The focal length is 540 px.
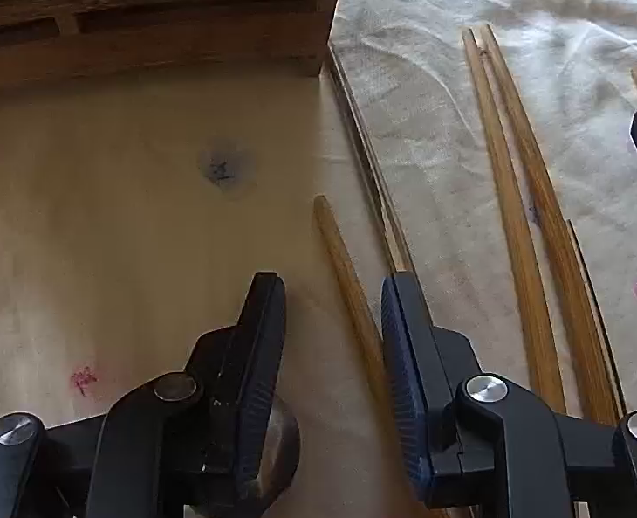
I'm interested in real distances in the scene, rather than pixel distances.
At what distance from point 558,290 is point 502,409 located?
0.246 ft

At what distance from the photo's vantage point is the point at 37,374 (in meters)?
0.12

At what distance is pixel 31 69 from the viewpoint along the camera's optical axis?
0.13 meters

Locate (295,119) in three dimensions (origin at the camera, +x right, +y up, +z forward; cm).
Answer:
(-0.7, 4.0, 15.0)

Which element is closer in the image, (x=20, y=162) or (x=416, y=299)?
(x=416, y=299)

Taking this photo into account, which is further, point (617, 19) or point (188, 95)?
point (617, 19)

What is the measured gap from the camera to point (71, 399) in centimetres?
11.5

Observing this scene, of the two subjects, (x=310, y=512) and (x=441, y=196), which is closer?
(x=310, y=512)

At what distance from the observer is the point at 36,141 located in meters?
0.14

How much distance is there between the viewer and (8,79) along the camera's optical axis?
0.421 feet

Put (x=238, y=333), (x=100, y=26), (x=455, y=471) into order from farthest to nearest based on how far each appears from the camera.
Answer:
(x=100, y=26) → (x=238, y=333) → (x=455, y=471)

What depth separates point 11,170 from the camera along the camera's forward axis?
13.1cm

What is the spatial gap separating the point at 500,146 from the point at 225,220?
8.5 centimetres

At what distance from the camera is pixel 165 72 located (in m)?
0.15

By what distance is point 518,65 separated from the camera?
170mm

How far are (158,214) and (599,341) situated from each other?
0.12 m

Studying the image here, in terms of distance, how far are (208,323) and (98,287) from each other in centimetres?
2.9

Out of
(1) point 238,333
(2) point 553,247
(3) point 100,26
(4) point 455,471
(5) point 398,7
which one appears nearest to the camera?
(4) point 455,471

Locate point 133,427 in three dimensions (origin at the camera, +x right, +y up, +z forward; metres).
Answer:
(-0.028, -0.026, 0.076)

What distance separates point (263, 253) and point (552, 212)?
0.08 m

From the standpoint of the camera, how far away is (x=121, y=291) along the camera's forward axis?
12.6 cm

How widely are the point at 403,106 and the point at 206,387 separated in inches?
4.18

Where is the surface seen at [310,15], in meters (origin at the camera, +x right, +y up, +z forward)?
(-0.002, 0.065, 0.134)
